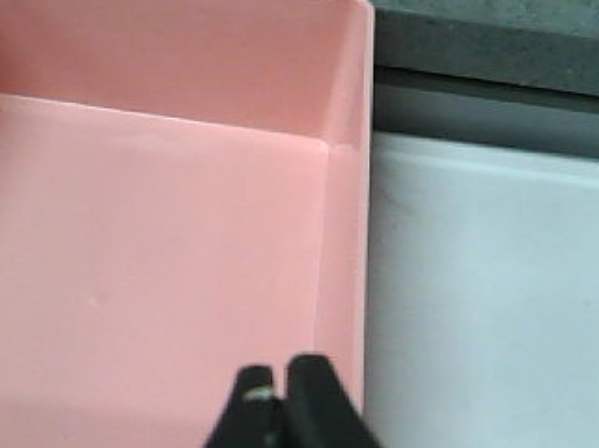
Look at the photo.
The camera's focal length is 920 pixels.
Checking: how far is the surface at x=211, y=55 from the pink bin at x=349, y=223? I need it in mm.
168 millimeters
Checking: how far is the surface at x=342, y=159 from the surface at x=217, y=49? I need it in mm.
103 millimeters
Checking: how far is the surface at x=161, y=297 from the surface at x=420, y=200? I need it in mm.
174 millimeters
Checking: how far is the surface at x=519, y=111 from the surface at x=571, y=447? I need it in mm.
218 millimeters
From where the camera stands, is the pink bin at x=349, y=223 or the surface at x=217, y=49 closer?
the pink bin at x=349, y=223
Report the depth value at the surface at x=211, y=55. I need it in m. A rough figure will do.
0.53 meters
